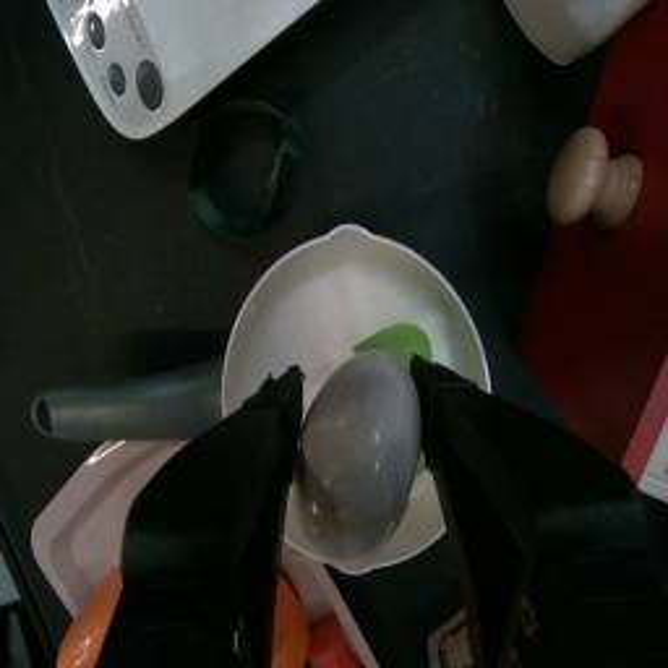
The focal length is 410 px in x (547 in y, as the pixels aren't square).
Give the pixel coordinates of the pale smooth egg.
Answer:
(364, 439)

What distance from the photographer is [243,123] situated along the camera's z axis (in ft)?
0.636

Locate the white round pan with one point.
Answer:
[303, 327]

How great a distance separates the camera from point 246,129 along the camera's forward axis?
7.64 inches

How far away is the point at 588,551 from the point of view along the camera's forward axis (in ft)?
0.196

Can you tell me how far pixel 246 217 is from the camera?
20.2 cm
